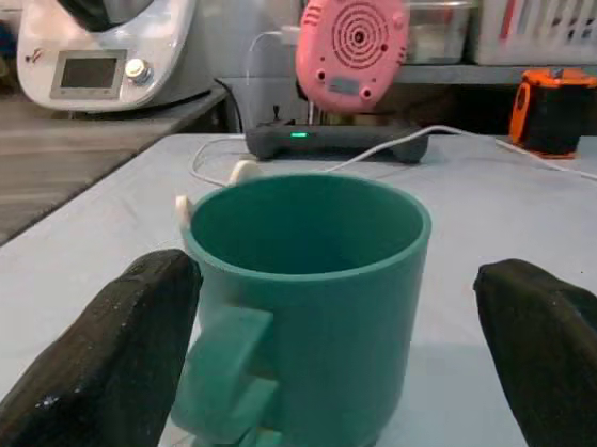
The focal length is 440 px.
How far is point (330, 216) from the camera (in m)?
0.18
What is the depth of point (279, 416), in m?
0.13
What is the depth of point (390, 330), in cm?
13.0
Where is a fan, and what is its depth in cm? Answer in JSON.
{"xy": [354, 40], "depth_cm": 49.9}
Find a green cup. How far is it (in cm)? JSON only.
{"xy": [336, 347], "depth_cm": 12.2}
